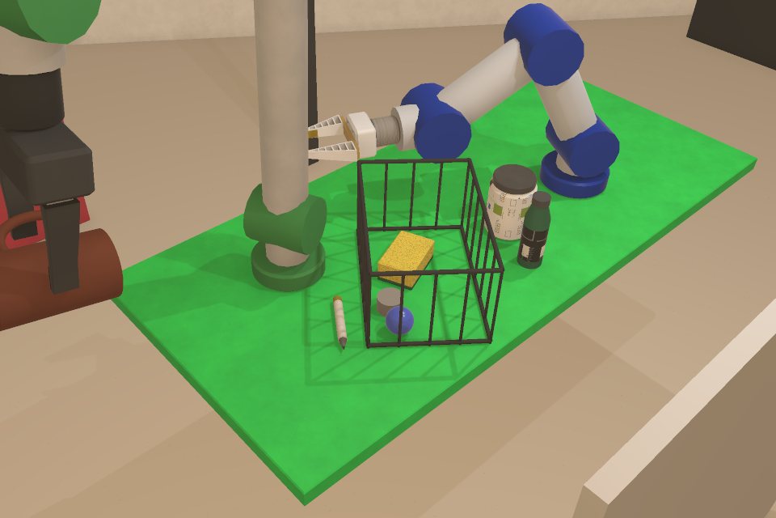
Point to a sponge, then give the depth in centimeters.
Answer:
[406,258], 126.9 centimeters

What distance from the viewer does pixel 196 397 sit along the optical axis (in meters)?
2.25

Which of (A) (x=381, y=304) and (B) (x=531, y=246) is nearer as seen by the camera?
(A) (x=381, y=304)

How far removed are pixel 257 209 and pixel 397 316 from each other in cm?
27.3

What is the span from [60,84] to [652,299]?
7.654 ft

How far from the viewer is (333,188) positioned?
1.48m

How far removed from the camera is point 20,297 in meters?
0.68

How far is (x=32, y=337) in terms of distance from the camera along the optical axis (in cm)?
240.5

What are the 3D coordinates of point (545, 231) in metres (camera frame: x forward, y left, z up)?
(1.270, -0.259, 0.046)

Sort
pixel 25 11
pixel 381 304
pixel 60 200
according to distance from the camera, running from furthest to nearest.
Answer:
pixel 381 304 > pixel 60 200 > pixel 25 11

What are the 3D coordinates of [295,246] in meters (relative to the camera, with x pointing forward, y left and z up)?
(1.196, 0.143, 0.019)

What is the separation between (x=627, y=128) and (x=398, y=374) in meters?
0.89

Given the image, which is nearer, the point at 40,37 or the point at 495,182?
the point at 40,37

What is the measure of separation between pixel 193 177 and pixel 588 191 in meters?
2.01

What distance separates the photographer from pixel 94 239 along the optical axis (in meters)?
0.73

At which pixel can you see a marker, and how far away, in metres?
(339, 320), 1.188 metres

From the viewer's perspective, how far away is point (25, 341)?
94.23 inches

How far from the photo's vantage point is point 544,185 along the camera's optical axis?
1.51 meters

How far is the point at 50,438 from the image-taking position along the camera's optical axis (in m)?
2.12
